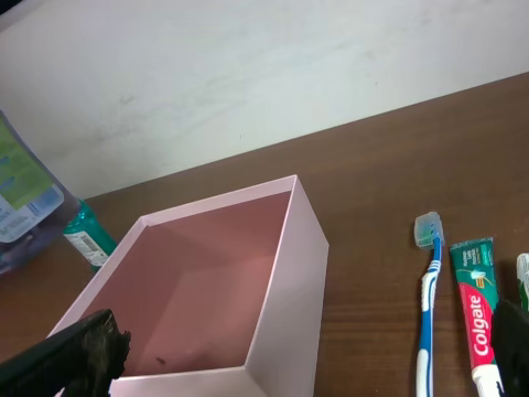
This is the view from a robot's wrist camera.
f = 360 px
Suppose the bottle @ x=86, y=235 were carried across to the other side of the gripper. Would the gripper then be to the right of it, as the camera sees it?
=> No
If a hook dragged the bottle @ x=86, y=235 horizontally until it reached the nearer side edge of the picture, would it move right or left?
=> Left
